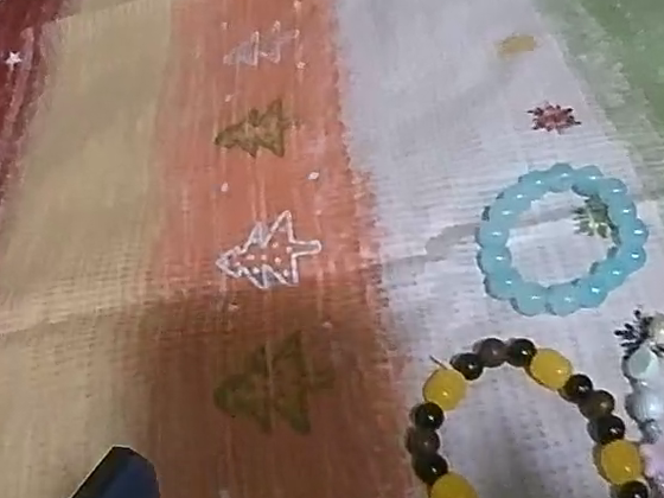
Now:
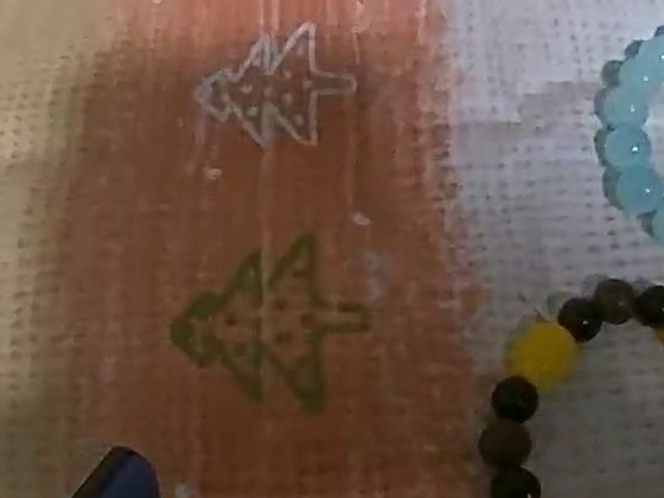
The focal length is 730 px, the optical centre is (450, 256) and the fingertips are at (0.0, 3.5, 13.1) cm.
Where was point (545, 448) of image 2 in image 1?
[451, 443]
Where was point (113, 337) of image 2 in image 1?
[176, 408]
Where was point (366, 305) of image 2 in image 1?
[333, 371]
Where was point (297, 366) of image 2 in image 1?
[291, 410]
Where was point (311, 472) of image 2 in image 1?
[303, 471]
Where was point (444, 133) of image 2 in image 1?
[377, 269]
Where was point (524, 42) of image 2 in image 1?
[427, 203]
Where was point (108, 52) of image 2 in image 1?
[158, 243]
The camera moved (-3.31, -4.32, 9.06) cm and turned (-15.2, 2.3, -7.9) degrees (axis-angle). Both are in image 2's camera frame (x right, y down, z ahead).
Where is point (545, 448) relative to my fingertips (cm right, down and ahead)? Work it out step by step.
Match in image 1: (451, 443)
Lens distortion: small
With the camera's turn undone = (451, 443) rotated by (15.2, -2.3, 7.9) degrees = (410, 243)
Disparity in y = 243 - 448 = -205 px
Pixels from centre = 243 - 256 = -13 px
Depth = (focal length * move down - pixels from centre * move ahead) / disparity = (730 * (-4.32) - (-13) * 9.06) / (-205) = (-3153.6 - (-117.78)) / (-205) = -3035.82 / (-205) = 14.8 cm
Right of the camera = (x - centre x) * depth / focal length = (545 - 450) * 14.8 / 730 = 1.9 cm
Down from the camera = (y - centre y) * depth / focal length = (448 - 256) * 14.8 / 730 = 3.9 cm
Offset = (right, down, depth) - fingertips = (1.9, 3.9, 14.8) - (0.0, 3.5, 13.1) = (1.9, 0.4, 1.7) cm
Between the fingers? no
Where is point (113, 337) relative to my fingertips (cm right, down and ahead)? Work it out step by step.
Match in image 1: (176, 408)
Lens distortion: significant, but it mostly cancels in the depth
With the camera's turn undone = (176, 408) rotated by (15.2, -2.3, 7.9) degrees = (141, 172)
Disparity in y = 172 - 337 = -165 px
Pixels from centre = 172 - 256 = -84 px
Depth = (focal length * move down - pixels from centre * move ahead) / disparity = (730 * (-4.32) - (-84) * 9.06) / (-165) = (-3153.6 - (-761.04)) / (-165) = -2392.56 / (-165) = 14.5 cm
Right of the camera ~ -7.3 cm
Down from the camera ~ 1.7 cm
Offset = (right, down, depth) - fingertips = (-7.3, 1.7, 14.5) - (0.0, 3.5, 13.1) = (-7.3, -1.8, 1.4) cm
Between the fingers? no
